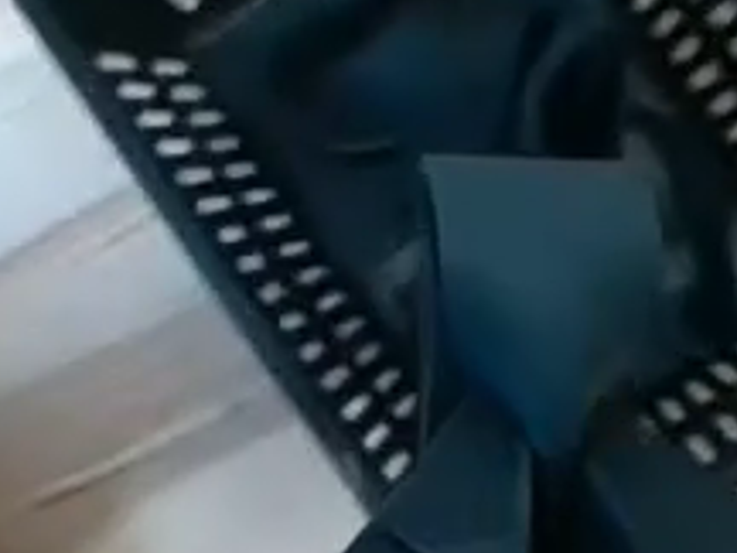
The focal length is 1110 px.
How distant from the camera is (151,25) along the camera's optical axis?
0.788ft

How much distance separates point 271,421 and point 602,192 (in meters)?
0.17

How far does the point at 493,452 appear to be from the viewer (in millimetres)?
87

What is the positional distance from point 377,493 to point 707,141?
0.345 feet

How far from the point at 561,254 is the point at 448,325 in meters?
0.01

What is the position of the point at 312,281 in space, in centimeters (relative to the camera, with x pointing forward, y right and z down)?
(23.9, -1.2, 0.1)

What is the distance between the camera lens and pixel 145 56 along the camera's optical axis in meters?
0.24

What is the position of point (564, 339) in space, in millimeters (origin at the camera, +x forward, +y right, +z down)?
(95, 17, 5)

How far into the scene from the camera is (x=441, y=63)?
0.25m

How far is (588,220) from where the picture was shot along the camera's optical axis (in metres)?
0.10

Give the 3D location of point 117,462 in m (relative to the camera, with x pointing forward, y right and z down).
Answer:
(0.268, -0.059, 0.044)

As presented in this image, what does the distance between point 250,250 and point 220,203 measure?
0.01 metres

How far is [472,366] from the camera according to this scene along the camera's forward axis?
0.10 meters

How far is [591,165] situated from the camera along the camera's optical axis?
0.11 m

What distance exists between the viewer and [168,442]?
0.27 m

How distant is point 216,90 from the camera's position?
0.25 meters

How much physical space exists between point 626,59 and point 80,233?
13.4cm

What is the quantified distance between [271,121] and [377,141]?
0.080ft
